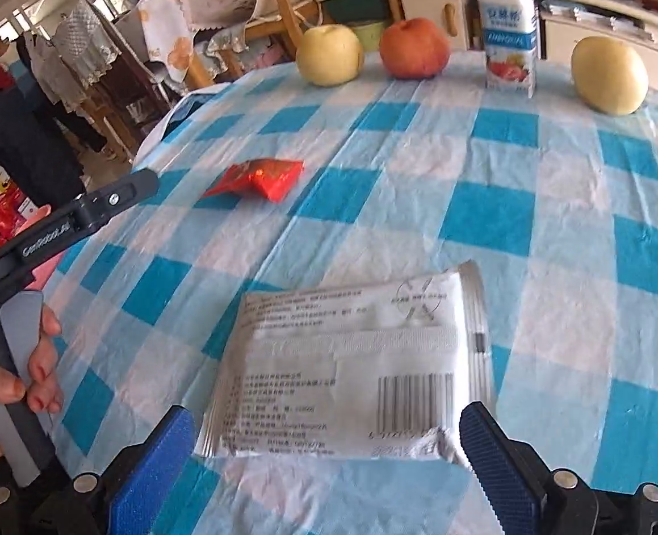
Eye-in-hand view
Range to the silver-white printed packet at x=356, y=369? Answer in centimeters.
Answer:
Approx. 14.4 cm
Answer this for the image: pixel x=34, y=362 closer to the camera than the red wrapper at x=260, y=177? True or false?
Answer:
True
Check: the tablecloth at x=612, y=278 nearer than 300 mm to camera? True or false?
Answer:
True
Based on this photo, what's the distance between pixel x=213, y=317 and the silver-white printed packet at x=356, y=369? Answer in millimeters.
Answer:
Approx. 113 mm
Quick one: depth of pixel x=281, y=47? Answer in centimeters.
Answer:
Approx. 177.9 cm
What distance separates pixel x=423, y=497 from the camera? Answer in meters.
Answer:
Approx. 0.120 m
